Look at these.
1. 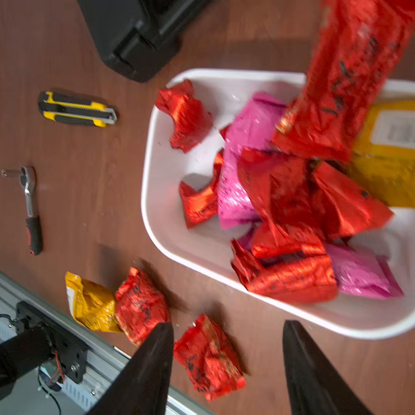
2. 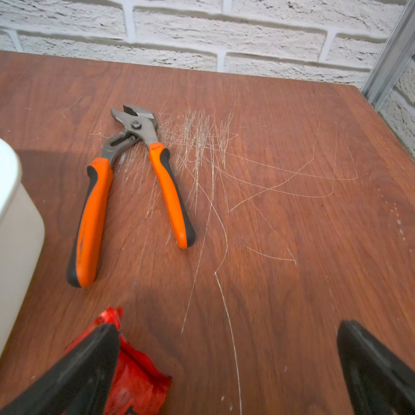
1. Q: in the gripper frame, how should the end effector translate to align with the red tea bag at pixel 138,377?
left: 1.9 in and down: 1.5 in
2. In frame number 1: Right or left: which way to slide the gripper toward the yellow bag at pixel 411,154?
right
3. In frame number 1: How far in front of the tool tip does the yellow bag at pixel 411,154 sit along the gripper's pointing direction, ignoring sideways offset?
2.7 in
